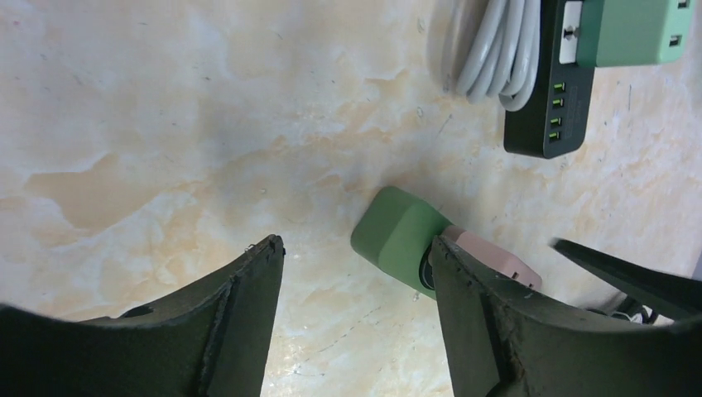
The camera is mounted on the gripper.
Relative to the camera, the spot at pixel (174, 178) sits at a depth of 15.6 cm.
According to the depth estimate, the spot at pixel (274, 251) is 13.3 cm from the camera.
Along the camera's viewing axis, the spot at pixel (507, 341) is 7.7 cm out.
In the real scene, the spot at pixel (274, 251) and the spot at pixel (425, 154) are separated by 12.6 cm, point to point.
